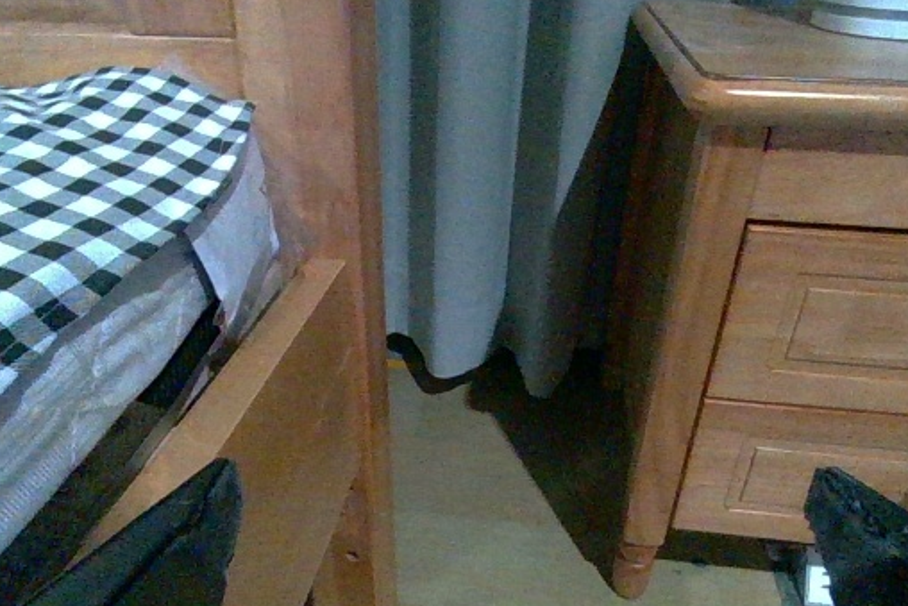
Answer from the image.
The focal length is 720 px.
In the approach direction, what's the distance between the fingertips and the checked mattress at [29, 206]? Round it. 16 centimetres
left or right of the gripper, the checked mattress at [29, 206]? Left
